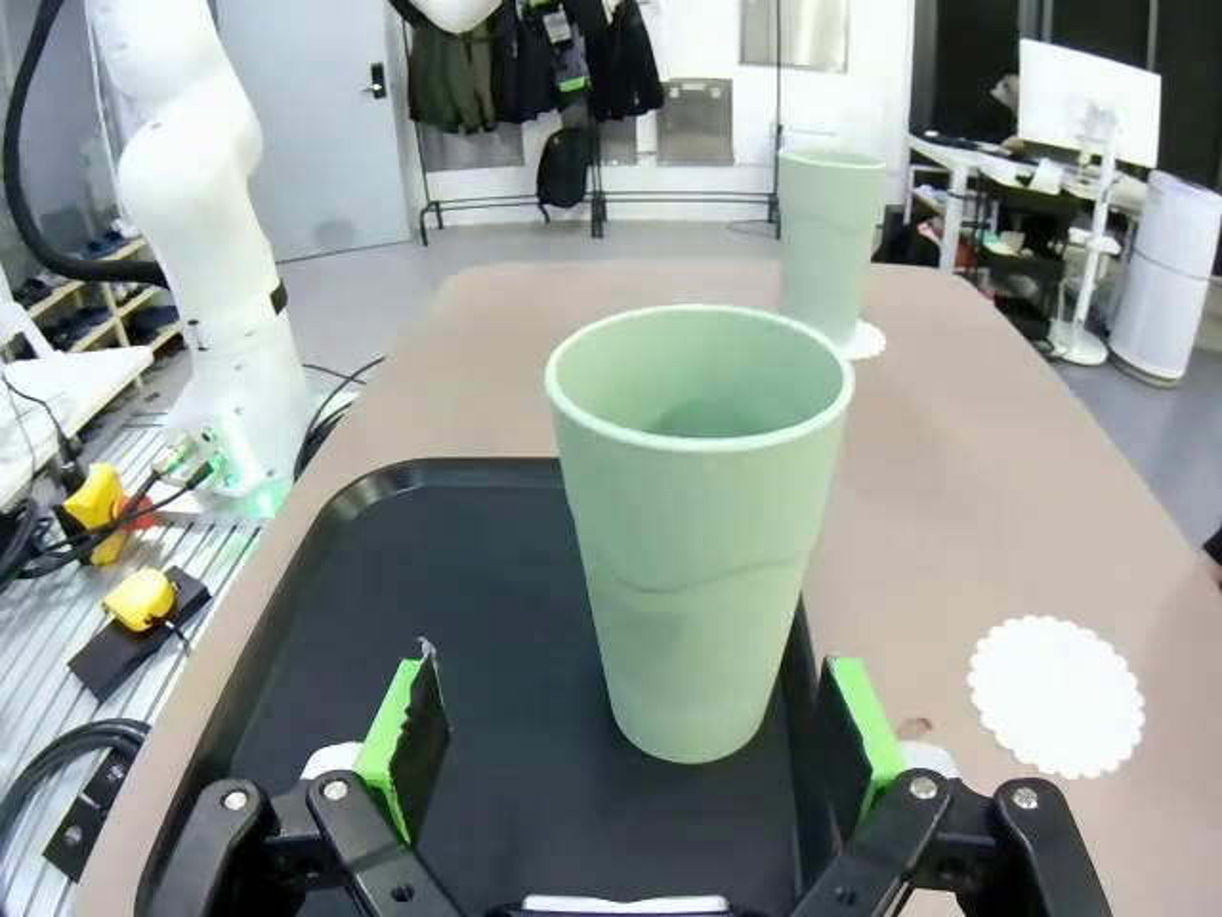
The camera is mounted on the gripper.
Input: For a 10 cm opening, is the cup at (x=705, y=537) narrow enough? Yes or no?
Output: yes
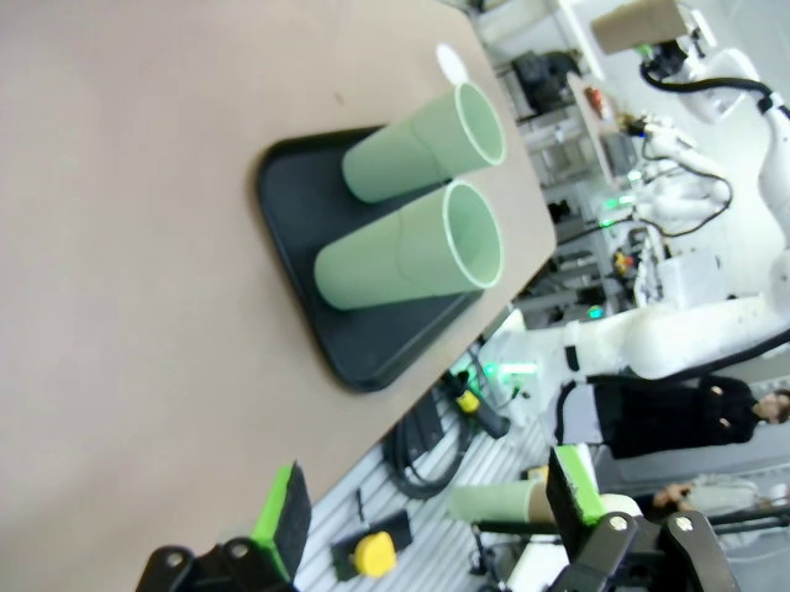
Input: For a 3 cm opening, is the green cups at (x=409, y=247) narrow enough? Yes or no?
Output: no
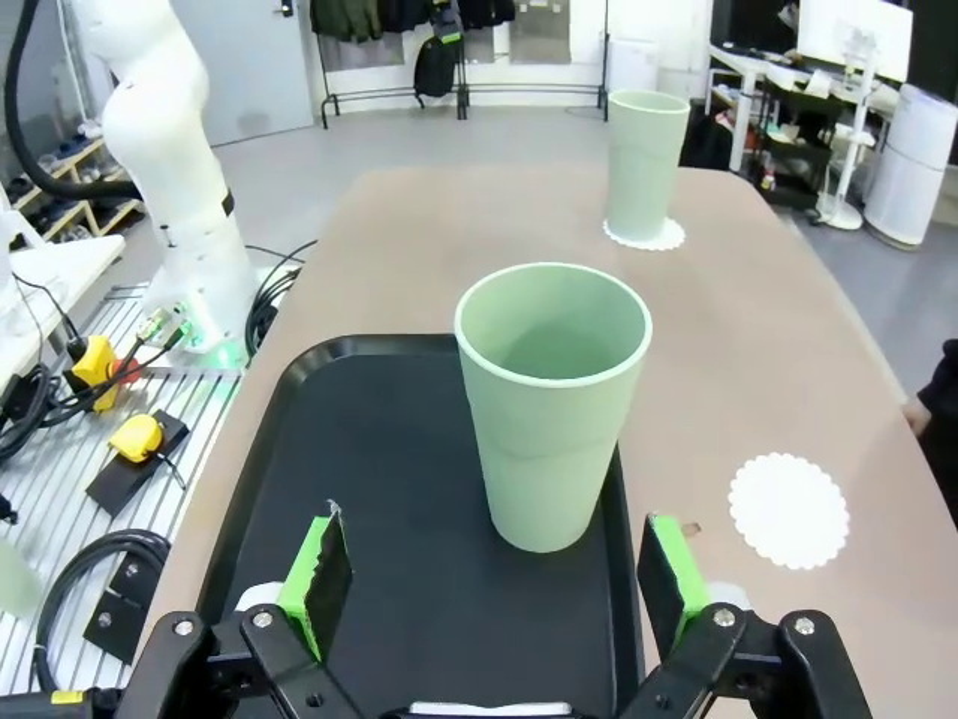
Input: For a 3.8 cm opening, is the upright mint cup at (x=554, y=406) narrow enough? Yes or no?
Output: no
